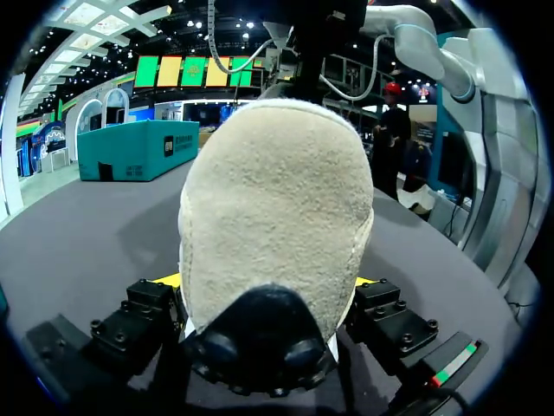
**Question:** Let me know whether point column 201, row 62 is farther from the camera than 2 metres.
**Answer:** yes

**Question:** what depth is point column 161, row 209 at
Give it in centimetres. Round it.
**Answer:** 24 centimetres

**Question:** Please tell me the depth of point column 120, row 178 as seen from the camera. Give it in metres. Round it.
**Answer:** 0.33 metres

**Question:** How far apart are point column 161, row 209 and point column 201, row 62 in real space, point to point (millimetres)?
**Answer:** 5437 millimetres

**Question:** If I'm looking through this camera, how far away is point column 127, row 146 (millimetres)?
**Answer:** 305 millimetres

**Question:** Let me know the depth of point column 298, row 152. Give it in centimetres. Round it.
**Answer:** 5 centimetres

